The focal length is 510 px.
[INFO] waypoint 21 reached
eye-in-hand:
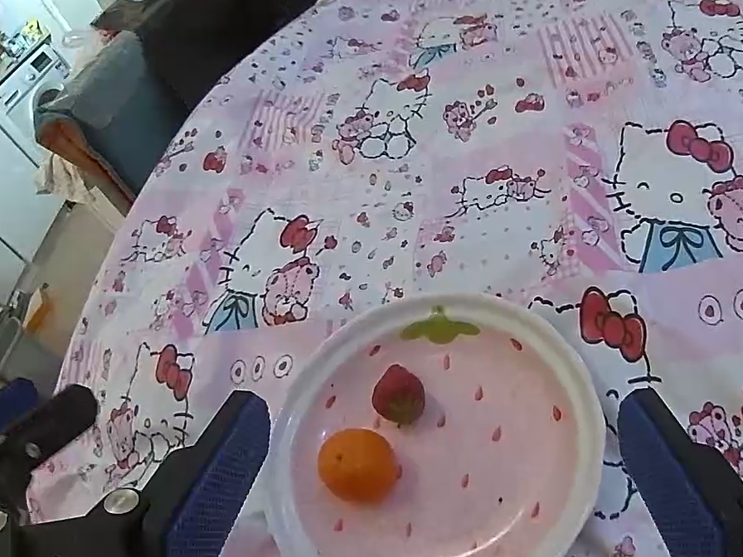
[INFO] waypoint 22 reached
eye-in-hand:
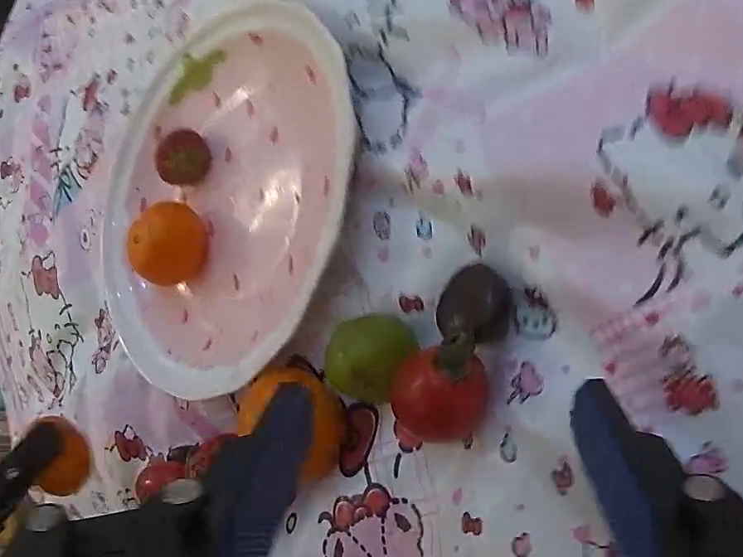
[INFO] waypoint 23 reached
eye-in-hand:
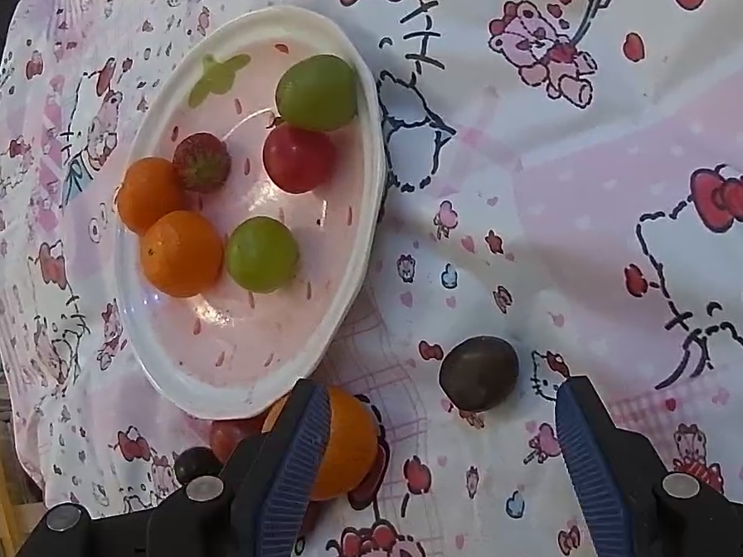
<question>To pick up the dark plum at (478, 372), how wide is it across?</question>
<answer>0.03 metres wide.</answer>
